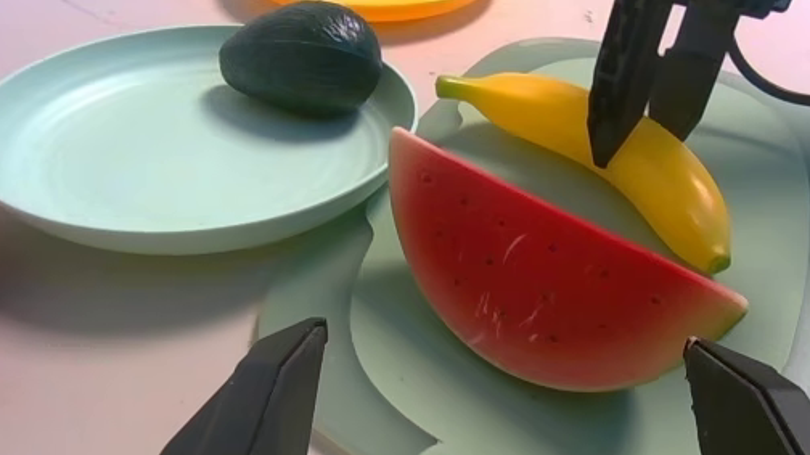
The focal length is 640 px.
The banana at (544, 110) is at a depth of 30 centimetres.
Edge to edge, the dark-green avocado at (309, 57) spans 5 centimetres.
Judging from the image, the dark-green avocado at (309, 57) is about 8 centimetres long.
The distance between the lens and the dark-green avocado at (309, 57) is 29 centimetres.
